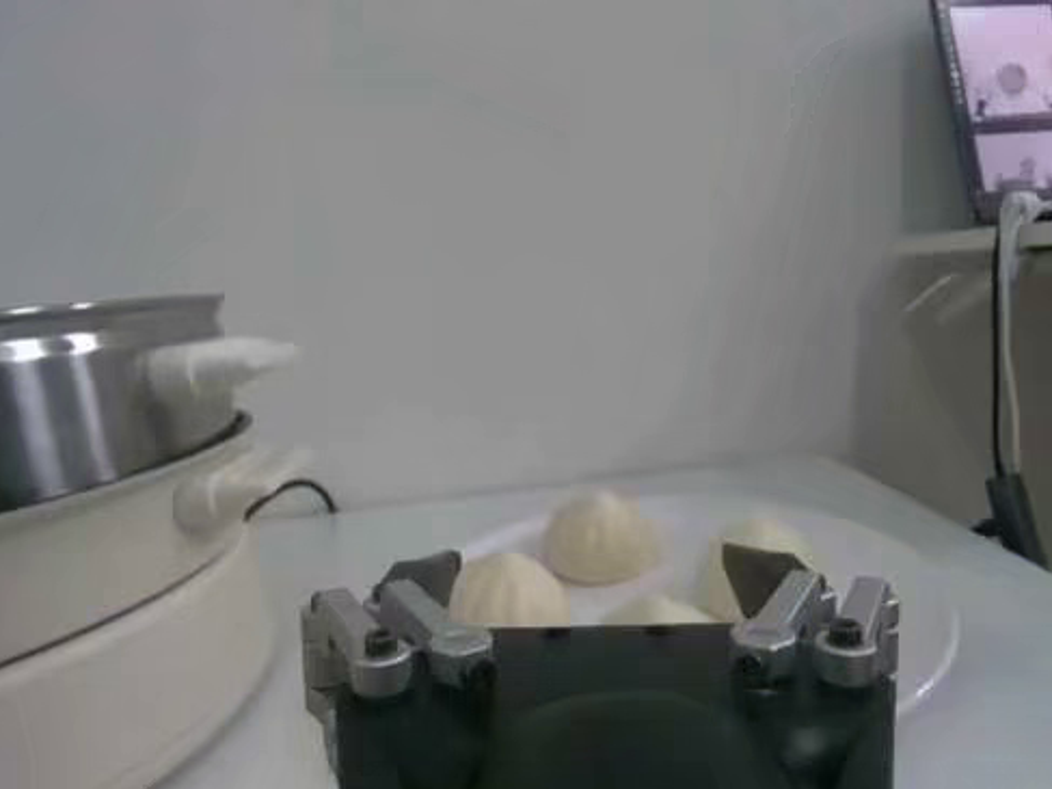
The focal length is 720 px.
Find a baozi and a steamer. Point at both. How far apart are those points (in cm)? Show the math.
Baozi: pixel (603, 535), depth ≈ 50.8 cm
Steamer: pixel (44, 409), depth ≈ 29.1 cm
Offset across the image ≈ 25.3 cm
Depth offset = 50.8 − 29.1 = 21.7 cm
Distance = √(offset across the image² + depth offset²) = √(25.3² + 21.7²) = 33.3 cm
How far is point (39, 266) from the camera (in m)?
0.663
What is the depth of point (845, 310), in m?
0.807
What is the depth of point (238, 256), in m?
0.693
